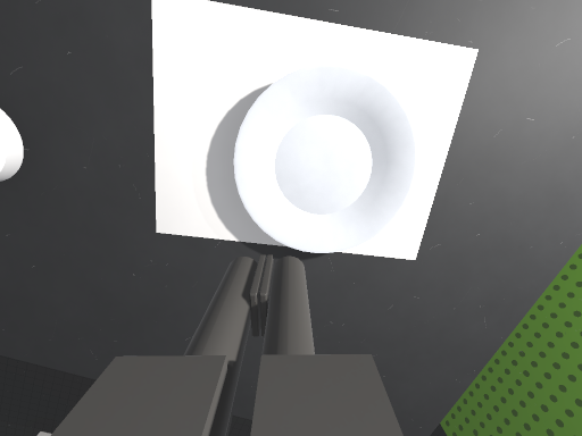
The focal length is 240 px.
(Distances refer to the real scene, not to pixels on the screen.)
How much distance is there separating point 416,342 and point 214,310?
15.27 inches

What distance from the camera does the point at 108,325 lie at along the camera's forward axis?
325 mm

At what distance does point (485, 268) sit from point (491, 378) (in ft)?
1.104

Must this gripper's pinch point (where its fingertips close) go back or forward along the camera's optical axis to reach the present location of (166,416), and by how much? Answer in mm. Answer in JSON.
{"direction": "back", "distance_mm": 62}

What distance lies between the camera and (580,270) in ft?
1.397

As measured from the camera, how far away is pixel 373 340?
351 mm

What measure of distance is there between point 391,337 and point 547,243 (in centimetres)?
23.9

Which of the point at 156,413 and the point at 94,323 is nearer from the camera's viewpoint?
the point at 156,413

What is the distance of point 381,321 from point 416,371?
0.373 feet

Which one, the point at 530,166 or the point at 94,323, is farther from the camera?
the point at 94,323

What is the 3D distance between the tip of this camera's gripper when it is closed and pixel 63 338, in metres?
0.400

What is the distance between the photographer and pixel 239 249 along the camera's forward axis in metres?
0.302

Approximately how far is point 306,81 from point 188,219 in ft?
0.656

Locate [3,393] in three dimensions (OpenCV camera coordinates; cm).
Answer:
(-169.4, 103.7, 143.1)

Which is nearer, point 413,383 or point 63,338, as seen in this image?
point 63,338

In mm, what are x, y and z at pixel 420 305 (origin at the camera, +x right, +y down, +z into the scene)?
(180, 123, 338)

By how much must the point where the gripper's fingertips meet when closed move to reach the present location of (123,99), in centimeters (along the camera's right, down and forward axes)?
(-16.3, -14.5, 14.9)

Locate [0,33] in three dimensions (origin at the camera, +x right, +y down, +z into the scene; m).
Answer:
(-0.276, -0.176, 0.230)

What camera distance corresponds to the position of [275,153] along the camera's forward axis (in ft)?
0.879

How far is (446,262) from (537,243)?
0.396ft

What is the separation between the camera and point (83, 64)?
0.240 meters

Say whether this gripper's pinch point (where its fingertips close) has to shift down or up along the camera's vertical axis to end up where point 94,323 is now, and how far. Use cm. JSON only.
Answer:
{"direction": "down", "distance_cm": 11.7}

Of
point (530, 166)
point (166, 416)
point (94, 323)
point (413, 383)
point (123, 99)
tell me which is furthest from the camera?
point (413, 383)

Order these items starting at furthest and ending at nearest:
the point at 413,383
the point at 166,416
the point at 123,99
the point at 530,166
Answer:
the point at 413,383
the point at 530,166
the point at 123,99
the point at 166,416

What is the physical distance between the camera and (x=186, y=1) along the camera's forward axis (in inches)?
9.04

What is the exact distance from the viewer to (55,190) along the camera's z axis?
0.895 feet

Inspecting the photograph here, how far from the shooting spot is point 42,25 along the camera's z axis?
23.0 centimetres
